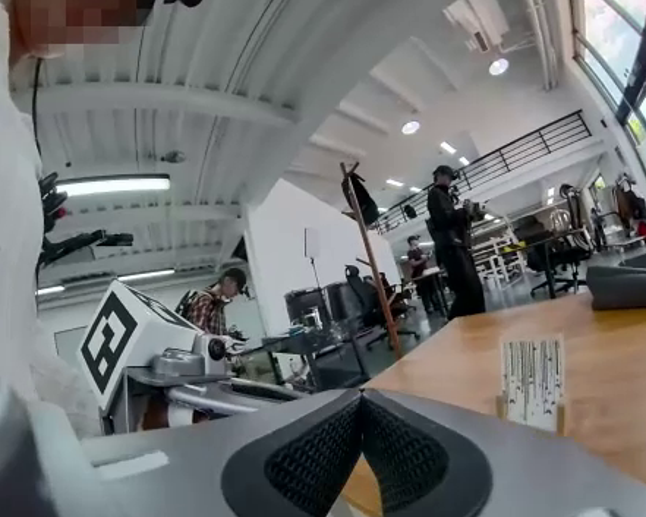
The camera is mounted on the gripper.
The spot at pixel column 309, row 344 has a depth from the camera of 1.50 meters.
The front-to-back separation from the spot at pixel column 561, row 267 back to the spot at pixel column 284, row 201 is 2.07 meters.
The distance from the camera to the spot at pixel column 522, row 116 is 3.61 meters.
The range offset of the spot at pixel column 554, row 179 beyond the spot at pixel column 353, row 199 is 2.39 meters.
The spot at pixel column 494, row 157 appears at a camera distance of 4.50 meters.
